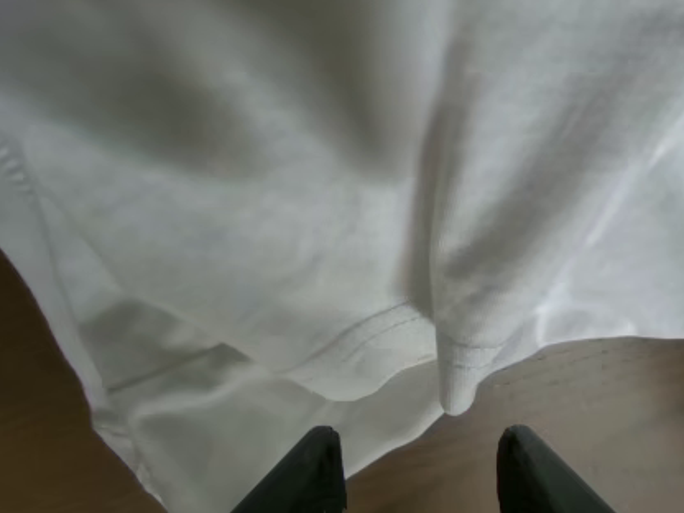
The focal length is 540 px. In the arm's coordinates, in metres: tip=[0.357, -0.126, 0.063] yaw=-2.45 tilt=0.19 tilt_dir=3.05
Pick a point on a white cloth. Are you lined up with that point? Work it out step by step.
White cloth: pixel (324, 178)
Going straight down, the gripper lands at: (382, 231)
Offset right in the picture: about -0.016 m
Offset up in the picture: about 0.017 m
Picture right, in the arm's axes = (cos(yaw), sin(yaw)) = (cos(-2.45), sin(-2.45)) = (-0.770, -0.638)
Picture up, in the arm's axes = (-sin(yaw), cos(yaw)) = (0.638, -0.770)
Move = offset right * picture right + offset up * picture up = -0.016 * (-0.770, -0.638) + 0.017 * (0.638, -0.770) = (0.023, -0.003) m
New position = tip + move = (0.357, -0.126) + (0.023, -0.003) = (0.380, -0.129) m
Length of the move = sqrt(0.023^2 + (-0.003)^2) = 0.023 m
Lined up (within 0.02 m)? 0.023 >= 0.02, so no
